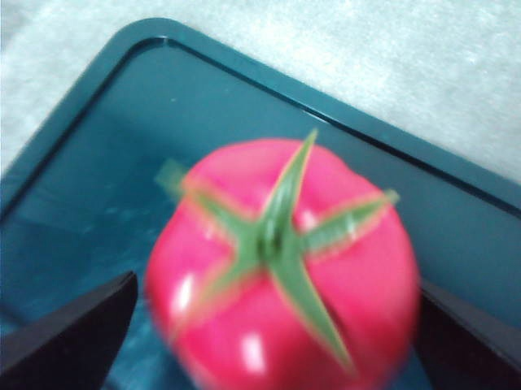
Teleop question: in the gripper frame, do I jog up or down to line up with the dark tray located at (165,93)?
up
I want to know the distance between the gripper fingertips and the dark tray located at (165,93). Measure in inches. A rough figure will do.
4
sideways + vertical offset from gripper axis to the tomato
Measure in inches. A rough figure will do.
right: 0; up: 1
